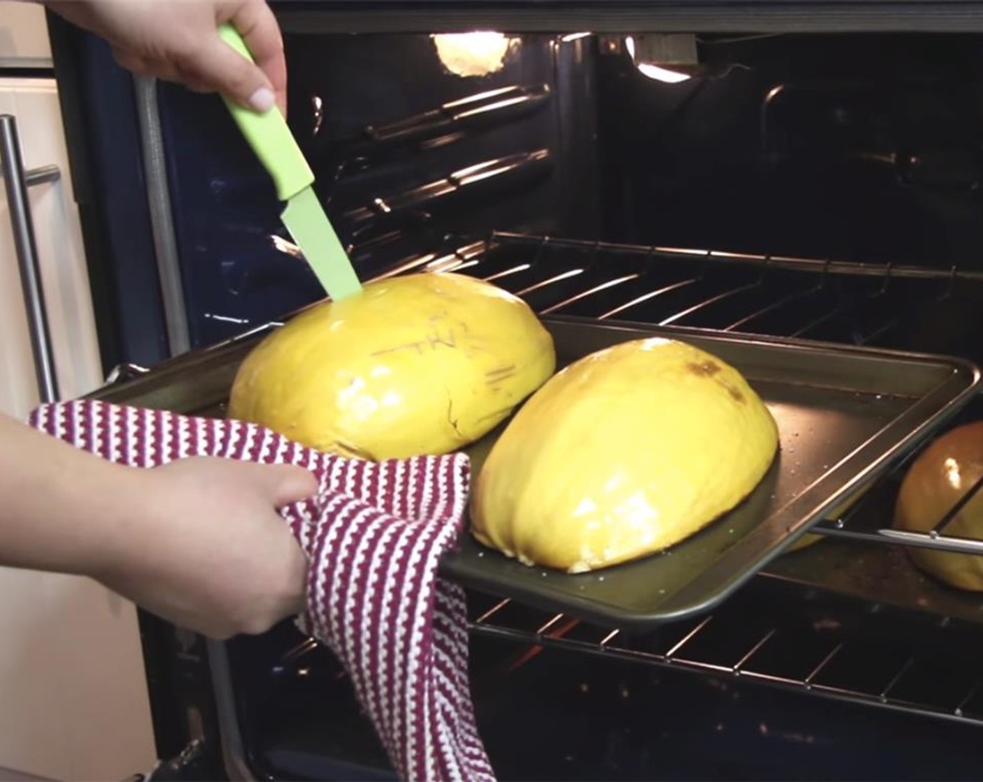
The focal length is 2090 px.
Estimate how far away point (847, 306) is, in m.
1.62
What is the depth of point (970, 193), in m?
1.53
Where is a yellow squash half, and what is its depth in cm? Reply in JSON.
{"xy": [396, 368], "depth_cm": 132.9}
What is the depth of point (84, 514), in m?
1.14
